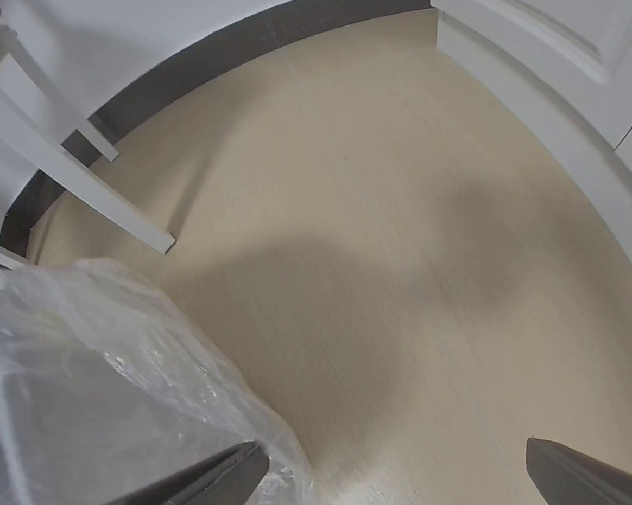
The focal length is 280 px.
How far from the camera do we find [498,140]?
330mm

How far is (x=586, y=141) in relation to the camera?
22.6cm

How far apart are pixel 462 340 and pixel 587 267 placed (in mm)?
181

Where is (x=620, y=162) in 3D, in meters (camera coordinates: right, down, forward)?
(0.303, -0.116, 0.183)

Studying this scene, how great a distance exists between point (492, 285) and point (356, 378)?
17.1 cm

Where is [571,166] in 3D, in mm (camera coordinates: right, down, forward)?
(316, -131, 267)

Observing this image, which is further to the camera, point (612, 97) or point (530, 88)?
point (530, 88)

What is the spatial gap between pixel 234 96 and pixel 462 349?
22.99 inches

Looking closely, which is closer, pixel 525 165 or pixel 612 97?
pixel 612 97

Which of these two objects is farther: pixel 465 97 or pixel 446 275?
pixel 465 97

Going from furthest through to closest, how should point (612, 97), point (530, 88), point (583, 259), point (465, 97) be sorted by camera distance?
point (465, 97) → point (530, 88) → point (583, 259) → point (612, 97)

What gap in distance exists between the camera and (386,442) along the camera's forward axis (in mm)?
220

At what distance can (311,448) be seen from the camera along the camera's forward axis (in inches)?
9.39

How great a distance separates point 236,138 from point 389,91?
25.3cm

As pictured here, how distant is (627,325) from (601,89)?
0.262 meters

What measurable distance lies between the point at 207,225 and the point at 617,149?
1.643 ft

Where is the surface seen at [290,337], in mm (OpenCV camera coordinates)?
(-29, 88, 294)

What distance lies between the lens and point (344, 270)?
30.7 cm

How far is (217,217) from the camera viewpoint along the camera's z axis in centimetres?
39.6

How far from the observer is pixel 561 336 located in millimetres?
206

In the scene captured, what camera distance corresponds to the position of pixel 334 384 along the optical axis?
259mm

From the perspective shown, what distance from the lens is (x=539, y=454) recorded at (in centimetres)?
5.5

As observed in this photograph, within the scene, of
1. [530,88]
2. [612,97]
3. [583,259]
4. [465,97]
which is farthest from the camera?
[465,97]
